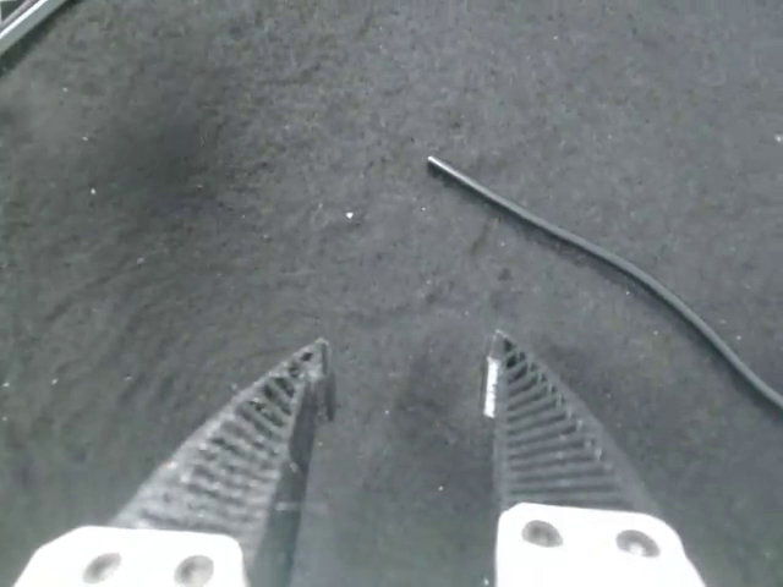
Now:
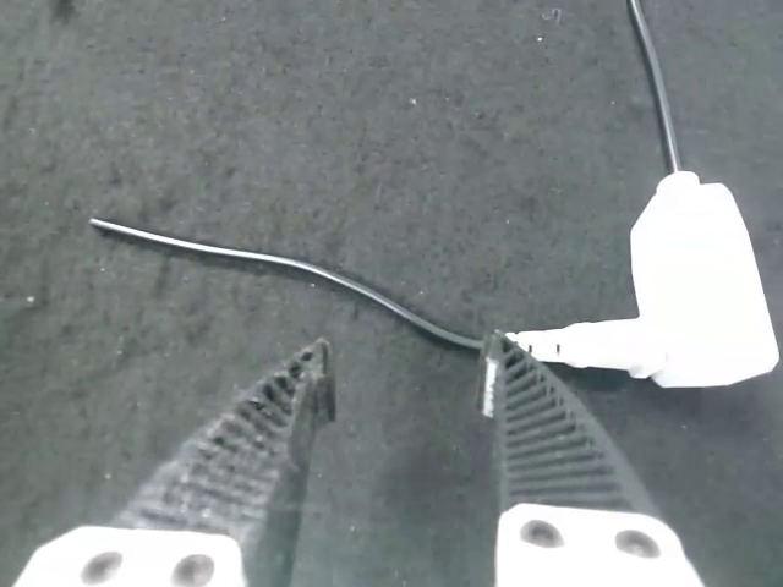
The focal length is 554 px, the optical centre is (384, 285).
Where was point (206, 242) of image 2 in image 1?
[532, 212]
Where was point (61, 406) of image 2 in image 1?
[356, 328]
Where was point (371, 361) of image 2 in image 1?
[673, 390]
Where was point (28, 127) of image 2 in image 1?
[379, 44]
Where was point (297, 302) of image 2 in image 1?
[610, 305]
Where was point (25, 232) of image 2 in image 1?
[356, 148]
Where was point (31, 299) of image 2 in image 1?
[349, 214]
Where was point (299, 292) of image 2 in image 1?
[614, 296]
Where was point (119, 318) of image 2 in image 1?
[429, 262]
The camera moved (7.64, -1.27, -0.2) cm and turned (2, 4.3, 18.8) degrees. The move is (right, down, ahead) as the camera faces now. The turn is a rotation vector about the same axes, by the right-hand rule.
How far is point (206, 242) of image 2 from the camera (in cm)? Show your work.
In image 1: (532, 212)
Lens distortion: small
With the camera's turn undone = (532, 212) rotated by (-2, -4.3, -18.8) degrees = (461, 196)
Disparity in x = 461 - 206 = 255 px
Pixels from centre = 461 - 384 = 77 px
Depth = (focal length · move right - pixels from centre · move ahead) / disparity = (554 · 7.64 - 77 · (-0.2)) / 255 = (4232.56 - (-15.4)) / 255 = 4247.96 / 255 = 16.7 cm
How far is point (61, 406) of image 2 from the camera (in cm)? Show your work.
In image 1: (356, 328)
Lens distortion: small
With the camera's turn undone = (356, 328) rotated by (-2, -4.3, -18.8) degrees = (333, 361)
Disparity in x = 333 - 61 = 272 px
Pixels from centre = 333 - 384 = -51 px
Depth = (focal length · move right - pixels from centre · move ahead) / disparity = (554 · 7.64 - (-51) · (-0.2)) / 272 = (4232.56 - 10.2) / 272 = 4222.36 / 272 = 15.5 cm
